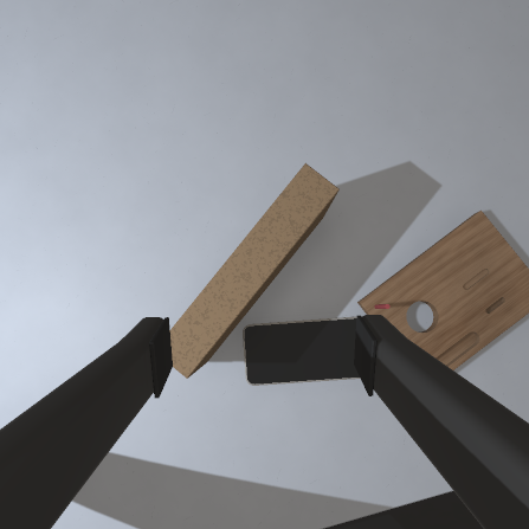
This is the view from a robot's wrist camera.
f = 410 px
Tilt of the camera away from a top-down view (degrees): 6 deg
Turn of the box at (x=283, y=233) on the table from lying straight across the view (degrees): 51 deg
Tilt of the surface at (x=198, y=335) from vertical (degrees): 90 deg
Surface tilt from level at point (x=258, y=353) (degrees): 0 deg
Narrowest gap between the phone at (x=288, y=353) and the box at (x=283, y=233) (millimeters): 8 millimetres
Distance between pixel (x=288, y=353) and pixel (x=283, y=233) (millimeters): 164 millimetres
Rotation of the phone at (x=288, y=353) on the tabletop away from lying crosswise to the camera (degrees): 4 deg
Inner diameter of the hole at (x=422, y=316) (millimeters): 37 millimetres
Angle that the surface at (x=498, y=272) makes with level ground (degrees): 0 deg
